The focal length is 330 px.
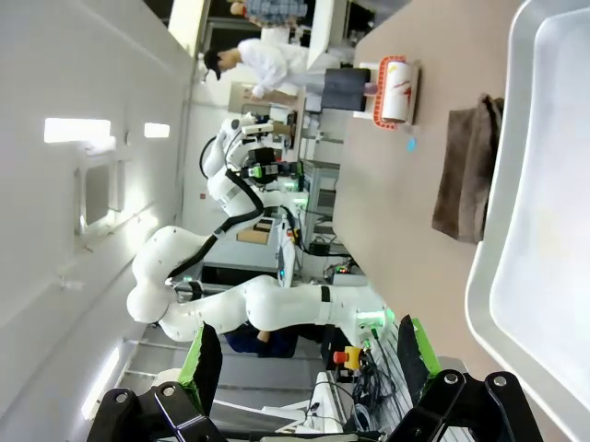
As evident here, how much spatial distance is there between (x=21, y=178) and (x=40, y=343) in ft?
3.832

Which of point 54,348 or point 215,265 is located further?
point 215,265

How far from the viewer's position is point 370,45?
797 millimetres

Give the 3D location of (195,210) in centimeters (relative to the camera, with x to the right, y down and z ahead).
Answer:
(-172.2, -29.8, 565.5)

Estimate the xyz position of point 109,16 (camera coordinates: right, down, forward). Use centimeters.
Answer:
(-166.8, -189.9, 224.6)

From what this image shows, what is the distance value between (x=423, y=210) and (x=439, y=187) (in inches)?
2.09

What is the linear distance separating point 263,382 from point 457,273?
3.471 metres

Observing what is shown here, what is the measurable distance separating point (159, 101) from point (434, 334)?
4.506 metres

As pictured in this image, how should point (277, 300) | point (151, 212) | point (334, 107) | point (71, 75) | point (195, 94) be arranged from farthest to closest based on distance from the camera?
point (195, 94), point (151, 212), point (71, 75), point (277, 300), point (334, 107)

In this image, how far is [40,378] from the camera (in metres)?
1.747

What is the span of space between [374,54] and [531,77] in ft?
1.917

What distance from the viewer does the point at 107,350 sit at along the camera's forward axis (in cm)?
292.3

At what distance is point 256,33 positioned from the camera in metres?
5.145

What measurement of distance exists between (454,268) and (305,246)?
1.987 metres

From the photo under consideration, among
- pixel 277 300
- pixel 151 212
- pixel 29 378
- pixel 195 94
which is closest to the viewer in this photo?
pixel 277 300

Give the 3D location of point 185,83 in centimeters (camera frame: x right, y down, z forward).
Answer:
(-182.5, -240.8, 504.9)

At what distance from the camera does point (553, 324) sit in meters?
0.223

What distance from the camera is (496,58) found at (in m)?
0.316

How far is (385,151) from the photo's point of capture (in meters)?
0.672

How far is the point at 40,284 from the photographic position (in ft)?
6.166

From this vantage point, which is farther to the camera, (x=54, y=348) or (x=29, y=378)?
(x=54, y=348)

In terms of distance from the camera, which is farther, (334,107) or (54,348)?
(54,348)

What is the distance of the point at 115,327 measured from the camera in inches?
124.25
